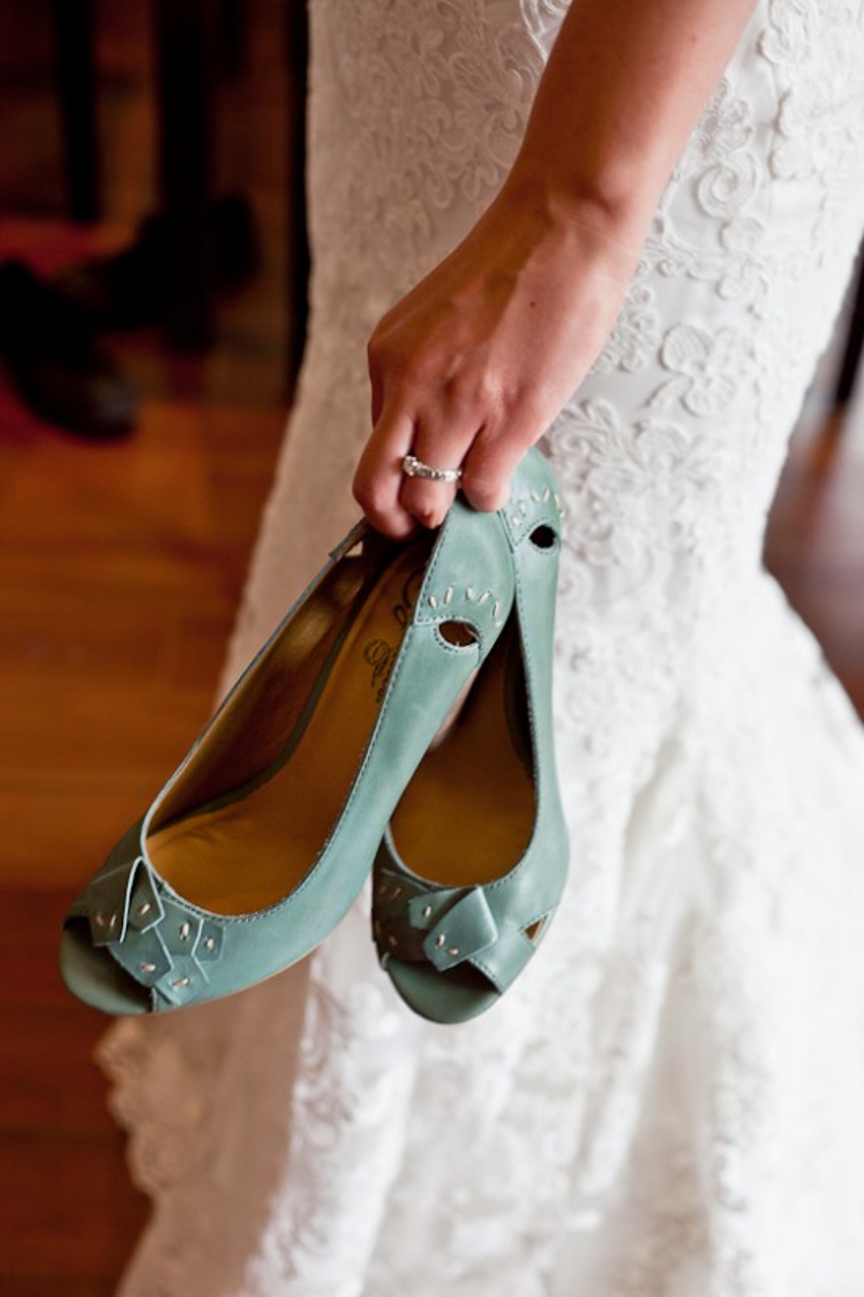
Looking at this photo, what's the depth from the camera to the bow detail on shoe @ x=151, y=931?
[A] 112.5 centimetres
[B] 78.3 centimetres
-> B
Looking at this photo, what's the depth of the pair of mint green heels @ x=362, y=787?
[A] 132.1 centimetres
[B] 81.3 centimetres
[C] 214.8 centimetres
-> B
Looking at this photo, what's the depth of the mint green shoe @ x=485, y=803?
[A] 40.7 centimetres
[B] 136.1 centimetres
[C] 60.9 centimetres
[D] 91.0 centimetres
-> D
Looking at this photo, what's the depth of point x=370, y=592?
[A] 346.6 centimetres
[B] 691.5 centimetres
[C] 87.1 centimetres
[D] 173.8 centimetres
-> C
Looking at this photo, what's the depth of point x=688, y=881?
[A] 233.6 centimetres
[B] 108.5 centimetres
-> B
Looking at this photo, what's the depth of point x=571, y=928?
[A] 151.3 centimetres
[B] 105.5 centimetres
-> B
